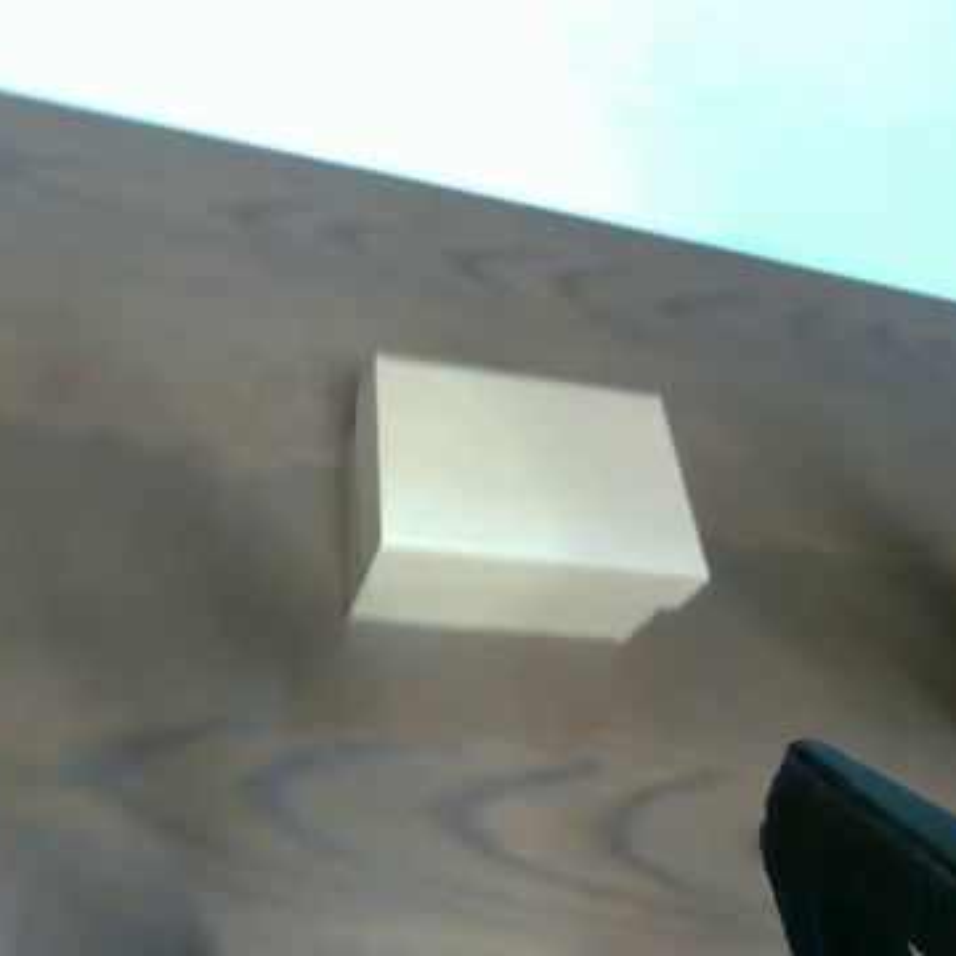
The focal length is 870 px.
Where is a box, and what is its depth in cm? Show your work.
Position in the image: (524, 532)
Opposite edges: (352, 487), (688, 511)
Apparent span = sqrt((688 - 352)**2 + (511 - 487)**2) = 337 px
Actual span ~ 20.2 cm
Depth = focal length * actual span / apparent span = 870 * 20.2 / 337 = 52.1 cm
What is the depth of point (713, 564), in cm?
63.4
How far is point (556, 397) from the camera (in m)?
0.548
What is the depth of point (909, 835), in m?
0.072
